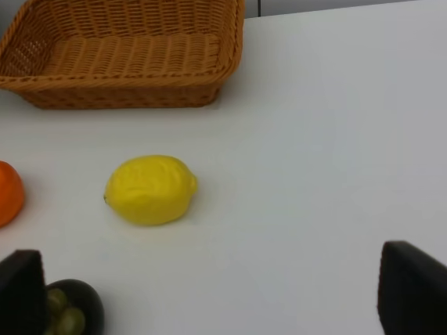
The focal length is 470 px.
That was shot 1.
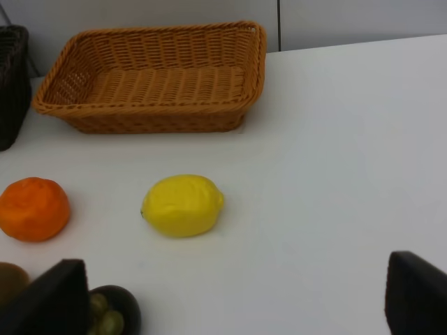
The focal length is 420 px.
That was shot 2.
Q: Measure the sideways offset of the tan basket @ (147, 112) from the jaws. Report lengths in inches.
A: left 3.6
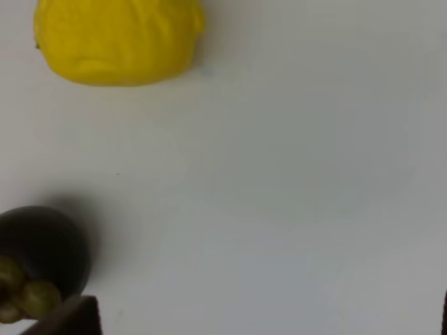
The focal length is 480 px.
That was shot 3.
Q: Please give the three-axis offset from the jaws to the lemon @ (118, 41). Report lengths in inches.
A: left 2.8, up 2.1, forward 6.2
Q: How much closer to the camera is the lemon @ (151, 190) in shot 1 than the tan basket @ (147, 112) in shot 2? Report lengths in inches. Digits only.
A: 3.1
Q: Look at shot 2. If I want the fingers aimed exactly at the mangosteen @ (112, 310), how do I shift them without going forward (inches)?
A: left 3.7, down 6.6
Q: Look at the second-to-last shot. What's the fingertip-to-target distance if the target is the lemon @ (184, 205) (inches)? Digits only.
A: 12.0
